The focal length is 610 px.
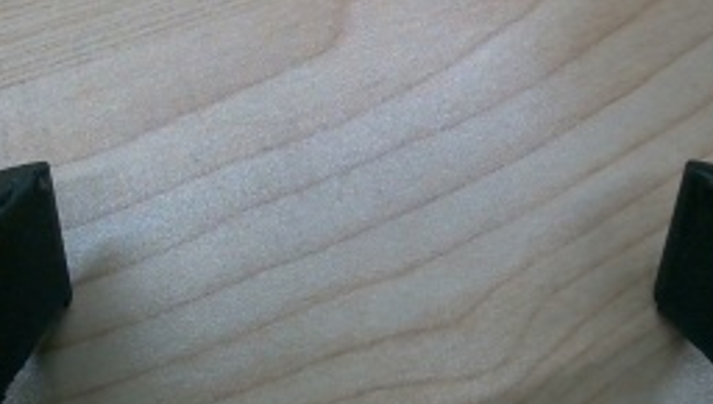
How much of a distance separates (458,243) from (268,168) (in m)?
0.04

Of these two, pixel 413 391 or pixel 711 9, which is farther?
pixel 711 9

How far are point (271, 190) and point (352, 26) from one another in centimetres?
4.2

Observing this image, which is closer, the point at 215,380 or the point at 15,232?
the point at 15,232

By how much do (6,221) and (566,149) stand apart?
10.1 centimetres

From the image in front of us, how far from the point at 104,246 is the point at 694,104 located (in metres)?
0.12

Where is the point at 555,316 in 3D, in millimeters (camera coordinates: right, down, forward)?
(36, 21, 112)

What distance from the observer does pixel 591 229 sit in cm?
11.9

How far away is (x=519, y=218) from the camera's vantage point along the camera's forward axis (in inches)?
4.66

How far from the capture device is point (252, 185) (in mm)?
117

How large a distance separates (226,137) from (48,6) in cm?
5.2

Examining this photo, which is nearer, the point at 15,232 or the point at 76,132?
the point at 15,232

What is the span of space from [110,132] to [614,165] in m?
0.10

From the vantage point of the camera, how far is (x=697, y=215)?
0.281 feet

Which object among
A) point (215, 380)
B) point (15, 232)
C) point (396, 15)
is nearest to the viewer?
point (15, 232)

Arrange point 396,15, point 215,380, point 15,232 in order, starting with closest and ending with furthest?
point 15,232
point 215,380
point 396,15

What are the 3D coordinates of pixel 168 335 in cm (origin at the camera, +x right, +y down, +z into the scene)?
(-3.3, 2.4, 10.5)

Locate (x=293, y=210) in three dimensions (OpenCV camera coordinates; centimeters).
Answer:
(-1.2, 0.2, 11.6)

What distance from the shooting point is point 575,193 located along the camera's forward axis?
0.398 ft

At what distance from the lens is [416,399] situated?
105mm

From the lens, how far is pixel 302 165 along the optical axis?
11.9 centimetres

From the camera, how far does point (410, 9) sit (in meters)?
0.13

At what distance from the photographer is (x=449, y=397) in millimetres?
106
